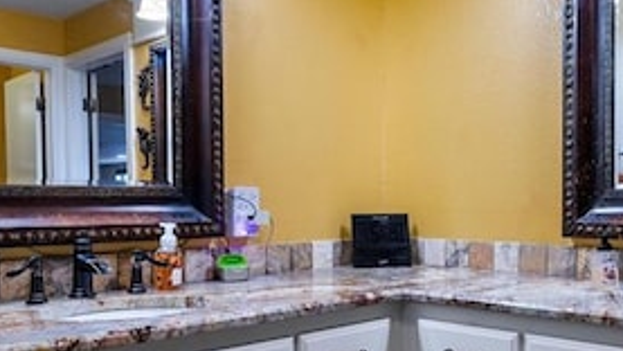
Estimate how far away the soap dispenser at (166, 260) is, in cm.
205.7
